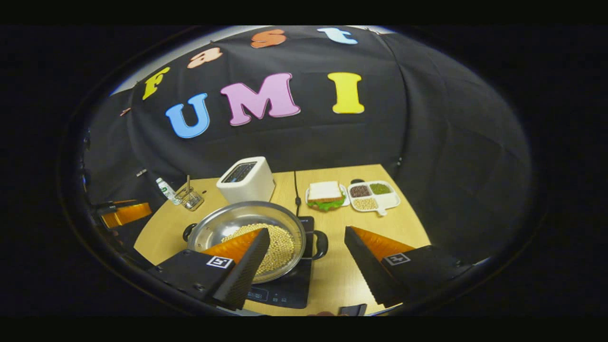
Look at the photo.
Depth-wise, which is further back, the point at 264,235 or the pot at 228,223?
the pot at 228,223

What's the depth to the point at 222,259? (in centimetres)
7.0 centimetres

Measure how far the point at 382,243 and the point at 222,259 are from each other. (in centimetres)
12.4 centimetres

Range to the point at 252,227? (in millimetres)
335 millimetres

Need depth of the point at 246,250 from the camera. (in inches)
3.8 inches

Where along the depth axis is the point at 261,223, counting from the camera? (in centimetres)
34.3 centimetres

